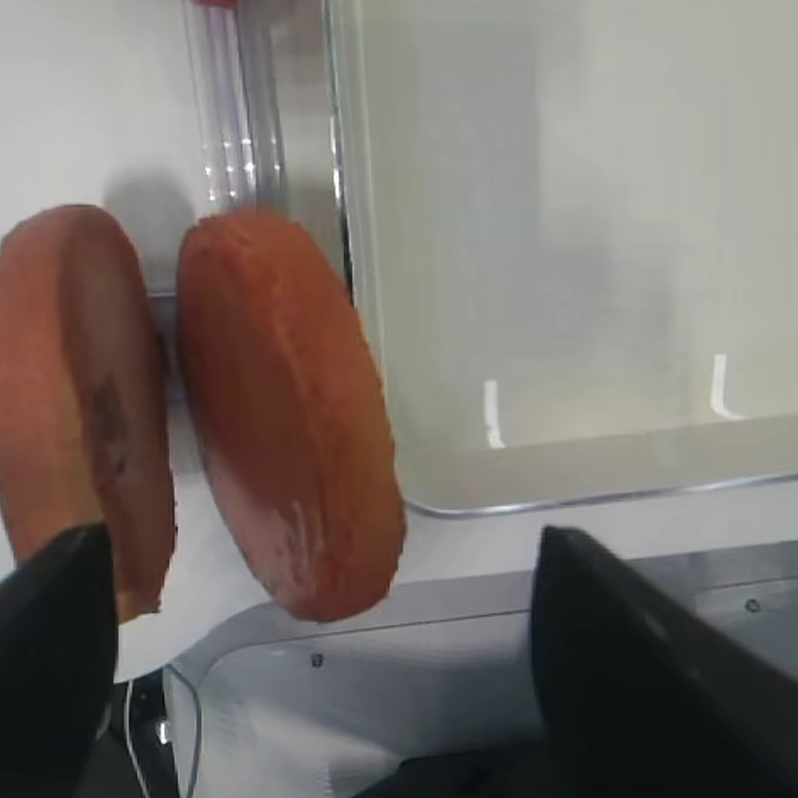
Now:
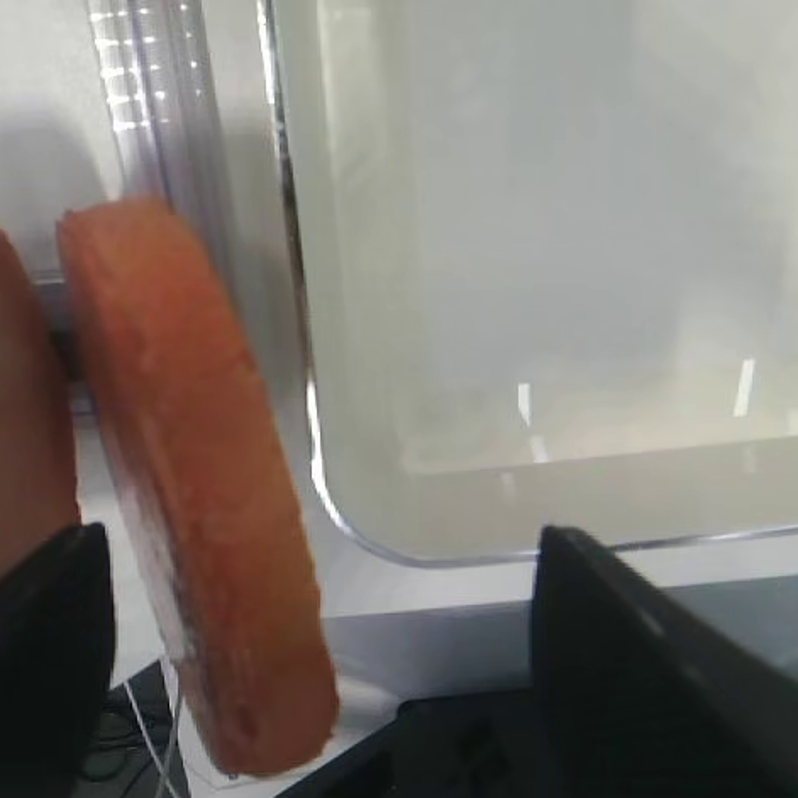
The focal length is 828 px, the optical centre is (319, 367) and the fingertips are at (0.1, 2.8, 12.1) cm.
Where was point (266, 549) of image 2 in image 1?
[361, 406]
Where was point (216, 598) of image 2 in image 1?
[328, 436]
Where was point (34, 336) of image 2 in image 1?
[149, 328]
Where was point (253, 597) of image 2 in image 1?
[351, 437]
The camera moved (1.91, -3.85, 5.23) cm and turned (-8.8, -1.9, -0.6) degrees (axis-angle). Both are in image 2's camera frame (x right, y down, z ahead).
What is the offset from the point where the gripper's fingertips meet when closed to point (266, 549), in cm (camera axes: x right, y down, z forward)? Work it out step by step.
Same point in image 1: (361, 406)
Lens distortion: small
Corrected for the turn = (361, 406) rotated by (8.8, 1.9, 0.6) degrees = (389, 279)
Parallax in y = 279 - 549 = -270 px
Pixels from centre = 279 - 367 = -88 px
Depth = (focal length * move down - pixels from centre * move ahead) / parallax = (828 * (-3.85) - (-88) * 5.23) / (-270) = (-3187.8 - (-460.24)) / (-270) = -2727.56 / (-270) = 10.1 cm
Right of the camera = (x - centre x) * depth / focal length = (266 - 319) * 10.1 / 828 = -0.6 cm
Down from the camera = (y - centre y) * depth / focal length = (549 - 367) * 10.1 / 828 = 2.2 cm
From the fingertips = (right, down, depth) - fingertips = (-0.6, 2.2, 10.1) - (0.1, 2.8, 12.1) = (-0.7, -0.6, -2.0) cm
If I closed now, would that point be between the fingertips? maybe
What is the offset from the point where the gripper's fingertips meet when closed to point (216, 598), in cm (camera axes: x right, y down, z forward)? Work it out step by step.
Same point in image 1: (328, 436)
Lens distortion: small
Corrected for the turn = (328, 436) rotated by (8.8, 1.9, 0.6) degrees = (355, 309)
Parallax in y = 309 - 598 = -289 px
Pixels from centre = 309 - 367 = -58 px
Depth = (focal length * move down - pixels from centre * move ahead) / parallax = (828 * (-3.85) - (-58) * 5.23) / (-289) = (-3187.8 - (-303.34)) / (-289) = -2884.46 / (-289) = 10.0 cm
Right of the camera = (x - centre x) * depth / focal length = (216 - 319) * 10.0 / 828 = -1.2 cm
Down from the camera = (y - centre y) * depth / focal length = (598 - 367) * 10.0 / 828 = 2.8 cm
From the fingertips = (right, down, depth) - fingertips = (-1.2, 2.8, 10.0) - (0.1, 2.8, 12.1) = (-1.3, 0.0, -2.1) cm
If I closed now, would that point be between the fingertips? yes
